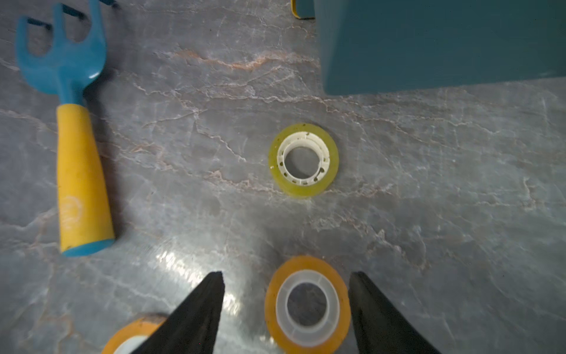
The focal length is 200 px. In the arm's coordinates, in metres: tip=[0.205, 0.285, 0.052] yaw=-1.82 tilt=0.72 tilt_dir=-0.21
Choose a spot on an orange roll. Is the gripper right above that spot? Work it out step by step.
Orange roll: at (307, 303)
Spot straight below the gripper: (287, 270)
Offset right in the image ≈ 0.013 m
Offset up in the image ≈ -0.019 m
Image right, in the arm's axes = (cos(yaw), sin(yaw)) = (cos(-1.82), sin(-1.82)) = (-0.247, -0.969)
Image up, in the arm's axes = (-sin(yaw), cos(yaw)) = (0.969, -0.247)
Move = offset right × image right + offset up × image up = 0.013 × (-0.247, -0.969) + (-0.019) × (0.969, -0.247) = (-0.022, -0.008) m
Goal = tip + move = (0.205, 0.285) + (-0.022, -0.008) = (0.183, 0.277) m
Length of the move = √((-0.022)² + (-0.008)²) = 0.023 m
Lined up (within 0.02 m)? 0.023 ≥ 0.02, so no
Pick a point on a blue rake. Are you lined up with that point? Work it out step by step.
Blue rake: at (81, 171)
Spot straight below the gripper: (287, 270)
Offset right in the image ≈ -0.141 m
Offset up in the image ≈ 0.058 m
Image right, in the arm's axes = (cos(yaw), sin(yaw)) = (cos(-1.82), sin(-1.82)) = (-0.247, -0.969)
Image up, in the arm's axes = (-sin(yaw), cos(yaw)) = (0.969, -0.247)
Move = offset right × image right + offset up × image up = -0.141 × (-0.247, -0.969) + 0.058 × (0.969, -0.247) = (0.091, 0.122) m
Goal = tip + move = (0.205, 0.285) + (0.091, 0.122) = (0.296, 0.407) m
Length of the move = √(0.091² + 0.122²) = 0.152 m
Lined up (within 0.02 m)? 0.152 ≥ 0.02, so no
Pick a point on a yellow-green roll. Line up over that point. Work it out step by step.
Yellow-green roll: at (302, 161)
Spot straight below the gripper: (287, 270)
Offset right in the image ≈ 0.011 m
Offset up in the image ≈ 0.070 m
Image right, in the arm's axes = (cos(yaw), sin(yaw)) = (cos(-1.82), sin(-1.82)) = (-0.247, -0.969)
Image up, in the arm's axes = (-sin(yaw), cos(yaw)) = (0.969, -0.247)
Move = offset right × image right + offset up × image up = 0.011 × (-0.247, -0.969) + 0.070 × (0.969, -0.247) = (0.065, -0.028) m
Goal = tip + move = (0.205, 0.285) + (0.065, -0.028) = (0.270, 0.257) m
Length of the move = √(0.065² + (-0.028)²) = 0.071 m
Lined up already (within 0.02 m)? 0.071 ≥ 0.02, so no
